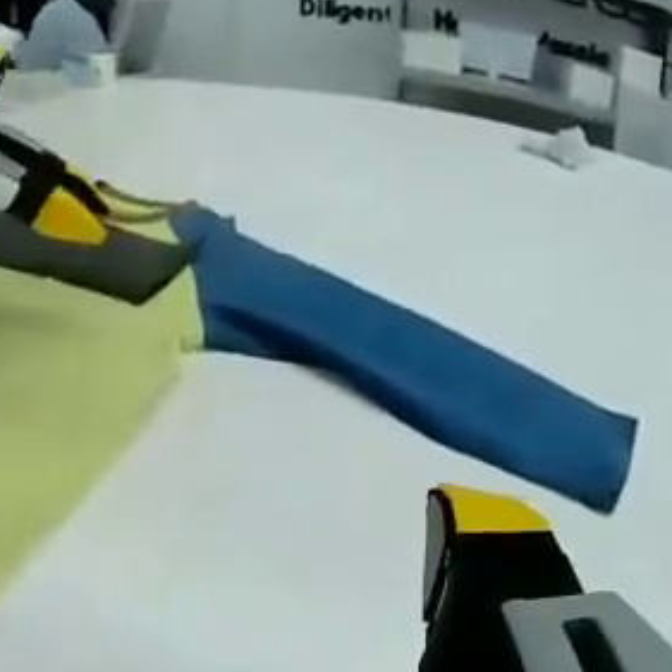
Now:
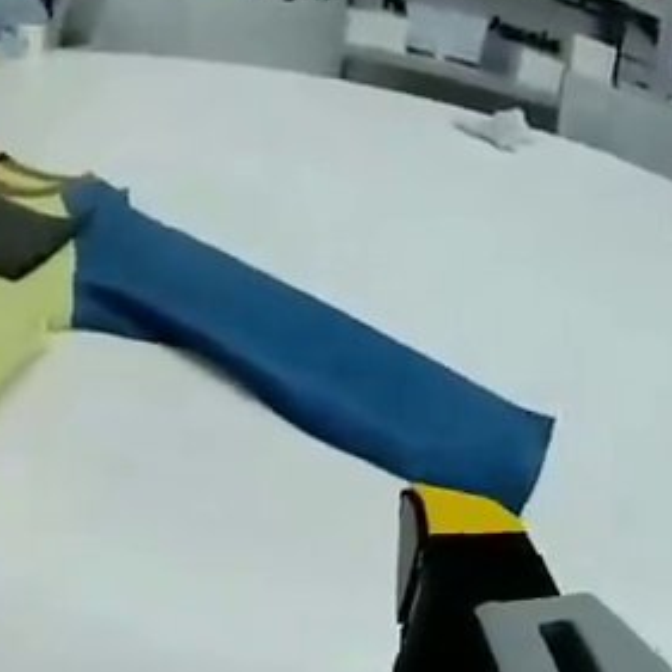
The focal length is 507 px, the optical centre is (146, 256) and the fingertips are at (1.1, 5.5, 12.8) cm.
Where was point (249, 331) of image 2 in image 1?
[372, 348]
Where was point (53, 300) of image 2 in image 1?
[182, 322]
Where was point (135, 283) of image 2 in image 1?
[260, 305]
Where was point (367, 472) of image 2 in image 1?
[485, 473]
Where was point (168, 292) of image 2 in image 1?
[293, 314]
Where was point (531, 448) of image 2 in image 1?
[618, 447]
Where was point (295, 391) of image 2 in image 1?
[418, 402]
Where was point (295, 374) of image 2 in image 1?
[416, 386]
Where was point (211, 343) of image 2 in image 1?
[339, 360]
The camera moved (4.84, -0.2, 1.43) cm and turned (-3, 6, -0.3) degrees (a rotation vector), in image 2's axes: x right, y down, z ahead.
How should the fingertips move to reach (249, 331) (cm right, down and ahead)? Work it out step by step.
In image 1: (372, 348)
Lens distortion: too large to triangulate
Estimated depth: about 30.1 cm
Right of the camera = (x - centre x) * depth / focal length = (249 - 146) * 30.1 / 507 = 6.1 cm
Down from the camera = (y - centre y) * depth / focal length = (331 - 256) * 30.1 / 507 = 4.5 cm
Offset = (right, down, depth) - fingertips = (6.1, 4.5, 30.1) - (1.1, 5.5, 12.8) = (5.0, -1.0, 17.3) cm
Between the fingers? no
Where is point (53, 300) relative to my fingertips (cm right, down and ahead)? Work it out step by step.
In image 1: (182, 322)
Lens distortion: small
Corrected for the turn = (182, 322) rotated by (3, -6, 0.3) degrees = (129, 295)
Parallax in x = 129 - 53 = 76 px
Pixels from centre = 129 - 146 = -17 px
Depth = (focal length * move right - pixels from centre * move ahead) / parallax = (507 * 4.84 - (-17) * 1.43) / 76 = (2453.88 - (-24.31)) / 76 = 2478.19 / 76 = 32.6 cm
Right of the camera = (x - centre x) * depth / focal length = (53 - 146) * 32.6 / 507 = -6.0 cm
Down from the camera = (y - centre y) * depth / focal length = (300 - 256) * 32.6 / 507 = 2.8 cm
Offset = (right, down, depth) - fingertips = (-6.0, 2.8, 32.6) - (1.1, 5.5, 12.8) = (-7.1, -2.7, 19.8) cm
Between the fingers? no
